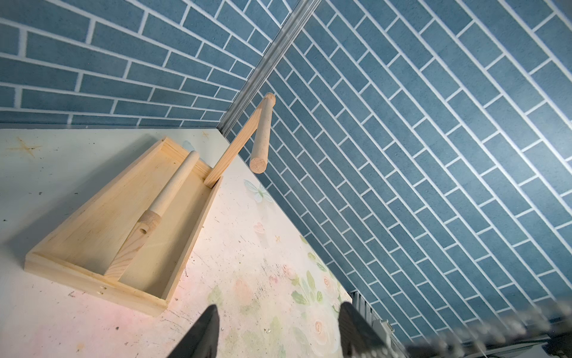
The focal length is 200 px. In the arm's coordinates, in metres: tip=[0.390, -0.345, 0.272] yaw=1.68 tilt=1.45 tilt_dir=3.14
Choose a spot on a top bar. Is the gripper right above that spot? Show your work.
Top bar: pixel (261, 133)
Spot straight below the gripper: below the picture
Offset right in the picture ≈ -0.019 m
Offset up in the picture ≈ 0.191 m
Picture right, in the arm's axes = (cos(yaw), sin(yaw)) = (cos(1.68), sin(1.68)) = (-0.109, 0.994)
Picture up, in the arm's axes = (-sin(yaw), cos(yaw)) = (-0.994, -0.109)
Move = offset right × picture right + offset up × picture up = -0.019 × (-0.109, 0.994) + 0.191 × (-0.994, -0.109) = (-0.188, -0.040) m
Target = tip + move = (0.390, -0.345) + (-0.188, -0.040) = (0.202, -0.385) m
Length of the move = √((-0.188)² + (-0.040)²) = 0.192 m
Lined up (within 0.02 m)? 0.192 ≥ 0.02, so no
